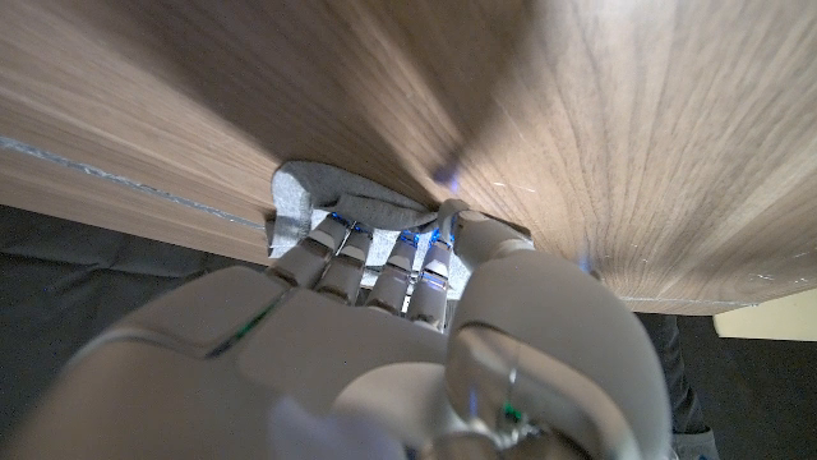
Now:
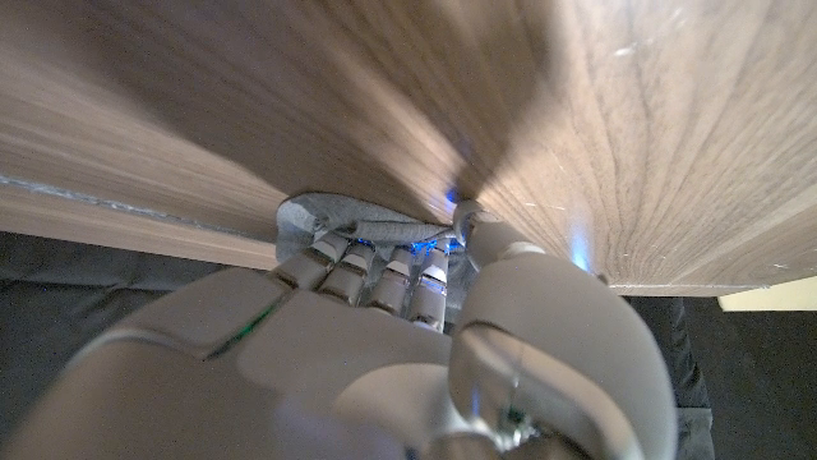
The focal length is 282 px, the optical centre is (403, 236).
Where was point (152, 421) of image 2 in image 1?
on the gripper
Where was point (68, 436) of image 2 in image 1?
on the gripper
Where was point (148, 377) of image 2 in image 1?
on the gripper
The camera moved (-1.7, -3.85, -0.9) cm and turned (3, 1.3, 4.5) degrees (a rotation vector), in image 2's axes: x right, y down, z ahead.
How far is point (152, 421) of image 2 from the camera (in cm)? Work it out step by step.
In image 1: it moves with the camera, so can't triangulate
Estimated depth ≈ 4.5 cm
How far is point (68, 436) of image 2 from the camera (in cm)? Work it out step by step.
In image 1: it moves with the camera, so can't triangulate
Estimated depth ≈ 4.2 cm
